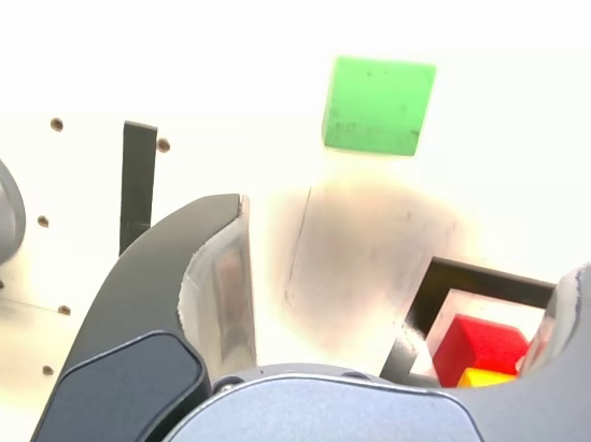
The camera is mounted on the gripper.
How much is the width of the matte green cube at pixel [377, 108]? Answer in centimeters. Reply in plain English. Around 4.5 cm across.
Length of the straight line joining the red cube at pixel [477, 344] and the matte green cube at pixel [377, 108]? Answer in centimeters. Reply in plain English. I'd say 14.0 cm.
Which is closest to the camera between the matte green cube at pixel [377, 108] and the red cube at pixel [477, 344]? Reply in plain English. It's the matte green cube.
